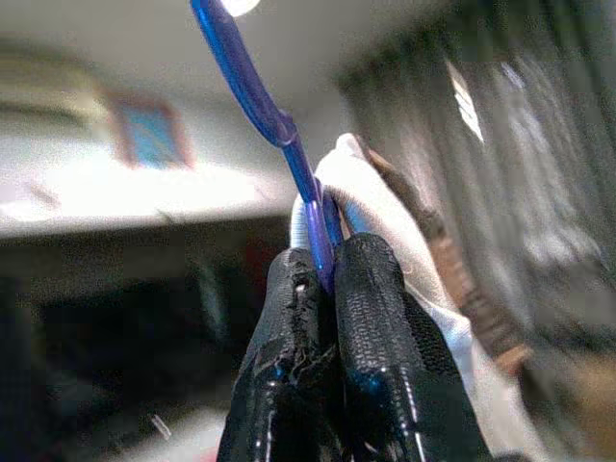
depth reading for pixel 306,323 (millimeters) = 67
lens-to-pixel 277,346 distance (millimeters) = 61
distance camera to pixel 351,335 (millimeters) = 63
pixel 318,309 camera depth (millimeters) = 72
